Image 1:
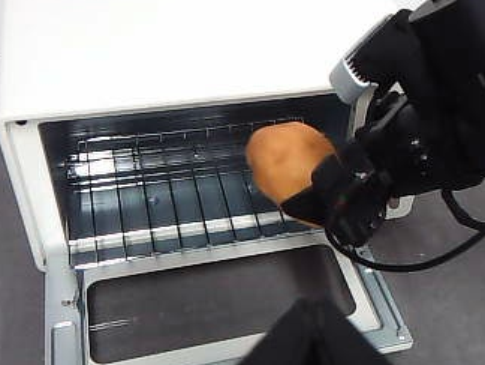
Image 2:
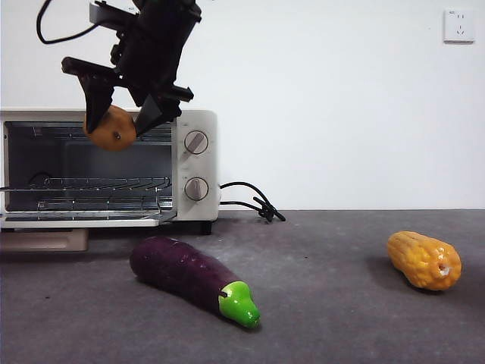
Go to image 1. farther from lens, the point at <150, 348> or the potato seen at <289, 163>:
The point at <150, 348>
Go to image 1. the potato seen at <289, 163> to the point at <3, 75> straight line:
0.225 metres
